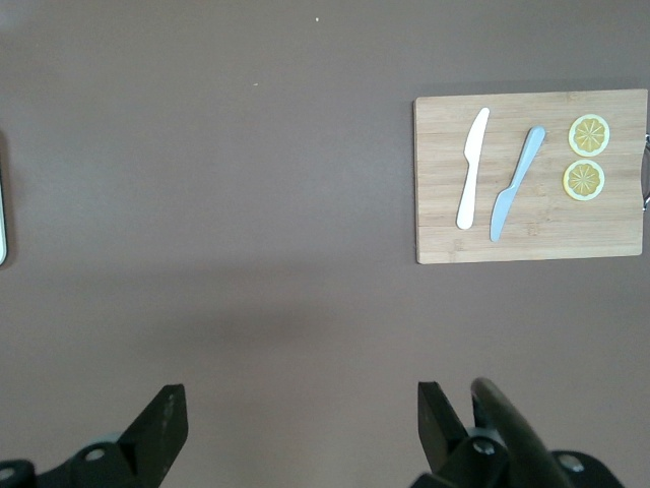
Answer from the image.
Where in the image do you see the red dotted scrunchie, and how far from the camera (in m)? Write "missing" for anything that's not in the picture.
missing

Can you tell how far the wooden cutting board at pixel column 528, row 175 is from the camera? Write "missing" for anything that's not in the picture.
0.563 meters.

